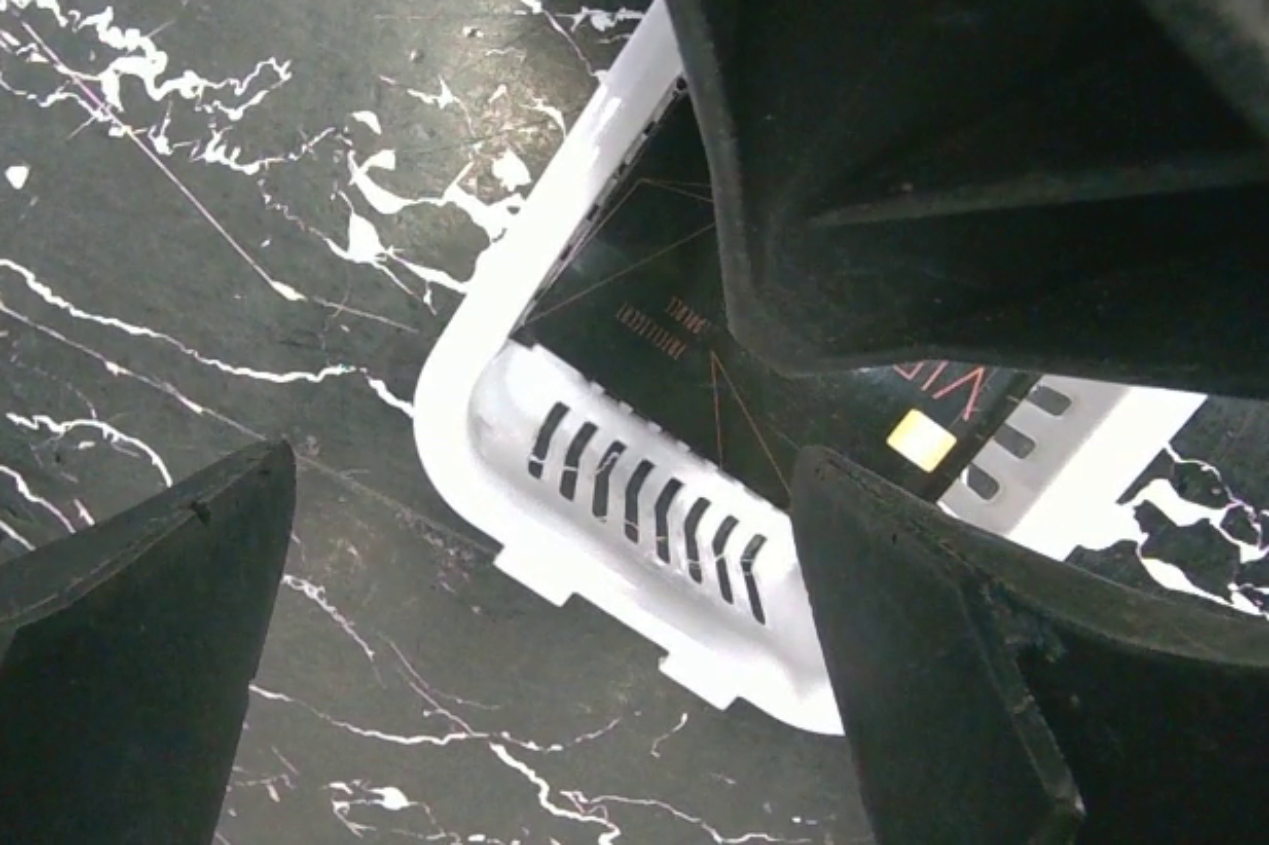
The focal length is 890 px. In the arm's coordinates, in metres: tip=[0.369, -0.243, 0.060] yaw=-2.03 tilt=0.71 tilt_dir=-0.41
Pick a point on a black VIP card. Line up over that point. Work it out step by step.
Black VIP card: at (630, 309)
Spot straight below the gripper: (544, 423)
Offset right in the picture: about 0.016 m
Offset up in the picture: about 0.024 m
Picture right, in the arm's axes = (cos(yaw), sin(yaw)) = (cos(-2.03), sin(-2.03)) = (-0.443, -0.896)
Picture up, in the arm's axes = (-sin(yaw), cos(yaw)) = (0.896, -0.443)
Move = offset right * picture right + offset up * picture up = 0.016 * (-0.443, -0.896) + 0.024 * (0.896, -0.443) = (0.014, -0.025) m
New position = tip + move = (0.369, -0.243) + (0.014, -0.025) = (0.383, -0.268) m
Distance to move = sqrt(0.014^2 + (-0.025)^2) = 0.029 m
Lined up before the move (within 0.02 m)? 0.029 >= 0.02, so no
